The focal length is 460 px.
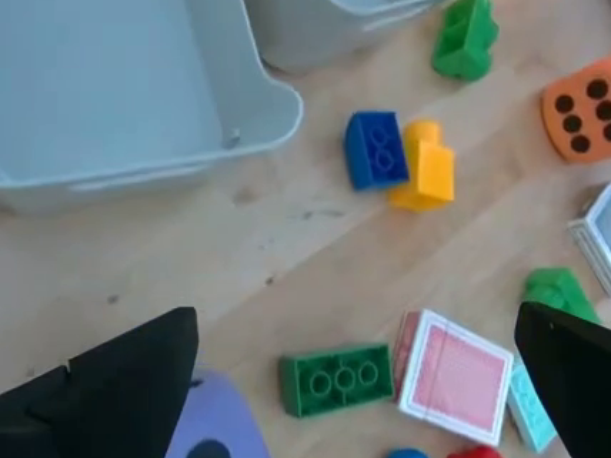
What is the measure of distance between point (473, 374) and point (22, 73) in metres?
0.314

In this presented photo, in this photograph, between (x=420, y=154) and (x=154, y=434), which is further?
(x=420, y=154)

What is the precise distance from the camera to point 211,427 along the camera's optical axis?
0.164m

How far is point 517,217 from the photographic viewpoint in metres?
0.382

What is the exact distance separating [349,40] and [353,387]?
0.662 feet

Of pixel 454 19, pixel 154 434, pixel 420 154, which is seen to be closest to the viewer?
pixel 154 434

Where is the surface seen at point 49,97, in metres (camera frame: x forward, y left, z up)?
(0.227, 0.125, 0.064)

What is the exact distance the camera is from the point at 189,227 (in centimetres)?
25.1

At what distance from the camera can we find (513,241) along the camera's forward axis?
374 mm

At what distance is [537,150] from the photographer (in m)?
0.410

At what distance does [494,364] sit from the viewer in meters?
0.317

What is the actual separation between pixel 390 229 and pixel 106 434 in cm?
26.4

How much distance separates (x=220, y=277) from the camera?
0.834ft

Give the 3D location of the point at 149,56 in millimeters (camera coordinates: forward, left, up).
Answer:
(255, 85, 94)

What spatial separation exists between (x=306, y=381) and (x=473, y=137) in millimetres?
241

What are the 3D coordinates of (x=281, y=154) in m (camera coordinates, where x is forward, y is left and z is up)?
(0.286, 0.014, 0.045)

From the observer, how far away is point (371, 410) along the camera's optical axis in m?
0.285

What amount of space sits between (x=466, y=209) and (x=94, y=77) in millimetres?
266

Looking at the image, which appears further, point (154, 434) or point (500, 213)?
point (500, 213)

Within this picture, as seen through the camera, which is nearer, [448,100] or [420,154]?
[420,154]

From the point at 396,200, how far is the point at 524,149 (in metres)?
0.165

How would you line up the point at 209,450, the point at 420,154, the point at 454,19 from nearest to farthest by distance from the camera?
the point at 209,450, the point at 420,154, the point at 454,19

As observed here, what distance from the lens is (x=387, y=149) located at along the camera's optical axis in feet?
1.006
